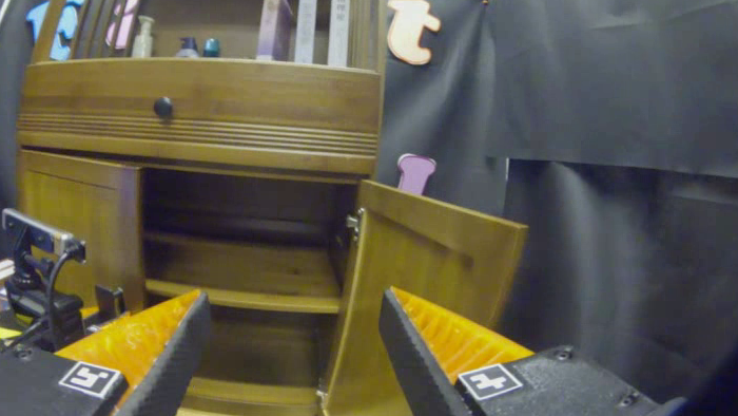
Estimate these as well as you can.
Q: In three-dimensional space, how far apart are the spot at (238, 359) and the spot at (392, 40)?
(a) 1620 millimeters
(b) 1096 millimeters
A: b
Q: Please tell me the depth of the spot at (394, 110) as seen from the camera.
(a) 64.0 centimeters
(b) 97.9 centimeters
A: b
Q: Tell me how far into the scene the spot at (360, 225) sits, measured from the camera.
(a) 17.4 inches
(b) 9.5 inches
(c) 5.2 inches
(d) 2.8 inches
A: a
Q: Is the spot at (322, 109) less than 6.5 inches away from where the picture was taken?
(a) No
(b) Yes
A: a
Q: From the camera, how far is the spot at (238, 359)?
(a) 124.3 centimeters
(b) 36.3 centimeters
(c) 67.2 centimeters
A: c
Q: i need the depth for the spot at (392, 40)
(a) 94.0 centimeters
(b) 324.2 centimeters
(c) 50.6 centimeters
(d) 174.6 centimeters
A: a
